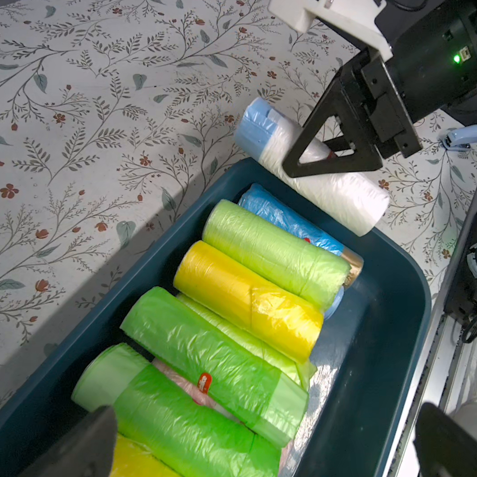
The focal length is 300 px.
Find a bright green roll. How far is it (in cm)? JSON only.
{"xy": [295, 264], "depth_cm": 26.6}
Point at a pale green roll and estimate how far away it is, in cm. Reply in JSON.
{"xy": [298, 371], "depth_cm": 25.8}
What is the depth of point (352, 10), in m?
0.202
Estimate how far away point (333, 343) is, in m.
0.339
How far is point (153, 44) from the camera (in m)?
0.459
